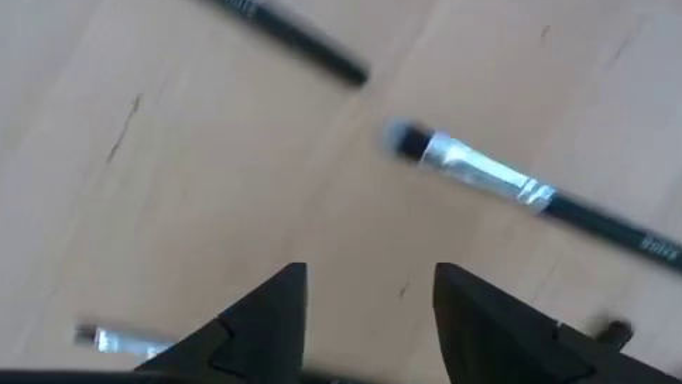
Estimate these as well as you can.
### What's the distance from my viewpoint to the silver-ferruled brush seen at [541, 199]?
14.8 centimetres, roughly.

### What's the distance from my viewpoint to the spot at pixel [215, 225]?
14.3 centimetres, roughly.

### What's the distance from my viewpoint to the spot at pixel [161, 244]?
14.2 centimetres, roughly.

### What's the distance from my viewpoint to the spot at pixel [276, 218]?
14.4 centimetres, roughly.

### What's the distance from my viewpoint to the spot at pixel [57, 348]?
14.0 centimetres, roughly.

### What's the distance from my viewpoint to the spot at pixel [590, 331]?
14.9 centimetres, roughly.

